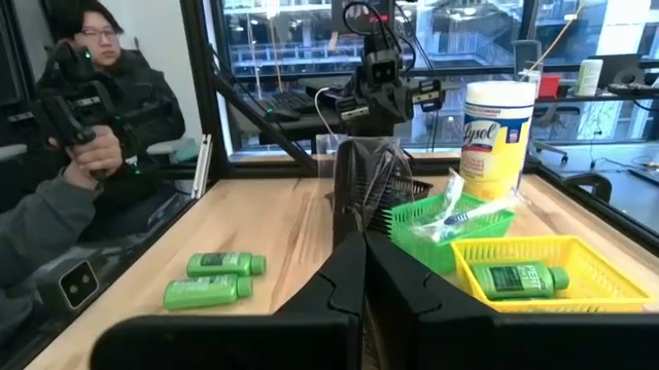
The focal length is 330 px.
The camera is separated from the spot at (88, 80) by 65.4 centimetres.
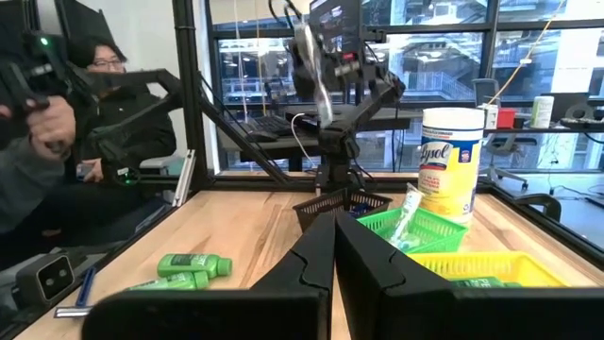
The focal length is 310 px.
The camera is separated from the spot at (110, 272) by 44.9 centimetres.
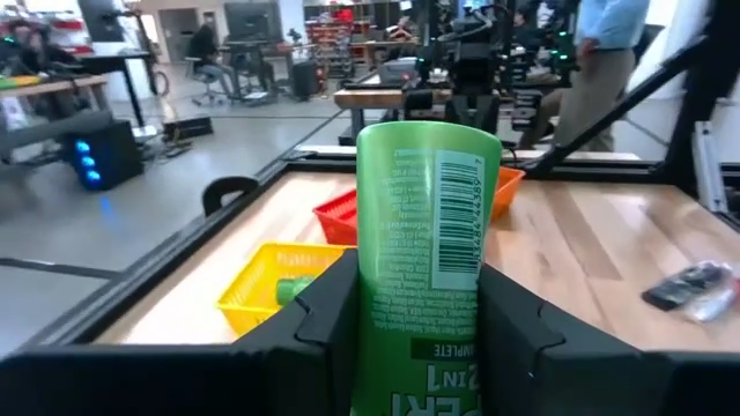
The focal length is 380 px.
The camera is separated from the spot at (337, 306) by 7.2 centimetres.
